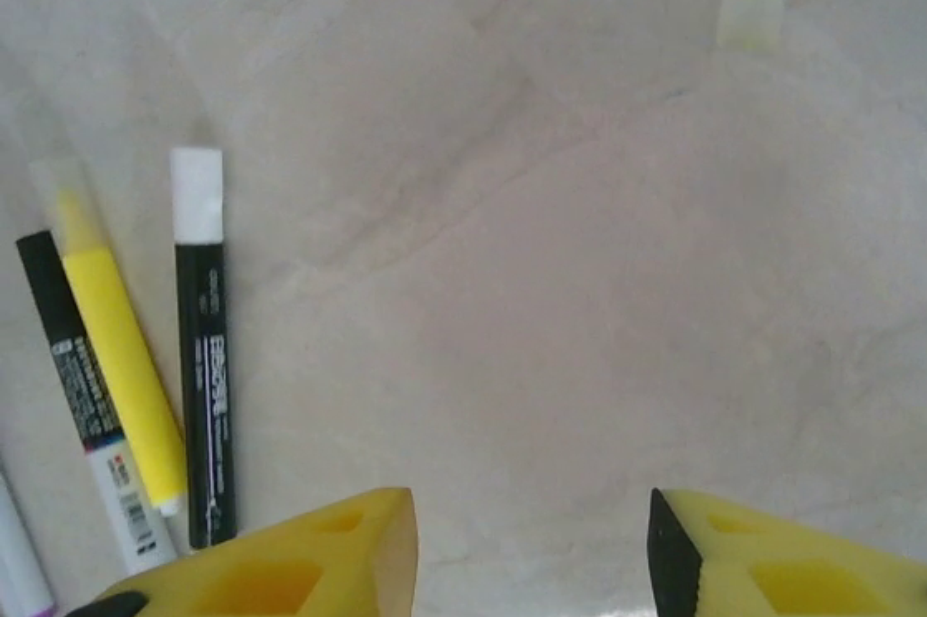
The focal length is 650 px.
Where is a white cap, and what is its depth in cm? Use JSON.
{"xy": [196, 181], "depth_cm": 21.0}
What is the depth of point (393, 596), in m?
0.080
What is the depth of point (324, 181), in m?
0.210
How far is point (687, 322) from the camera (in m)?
0.181
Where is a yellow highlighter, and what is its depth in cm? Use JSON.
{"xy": [90, 266], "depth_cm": 22.9}
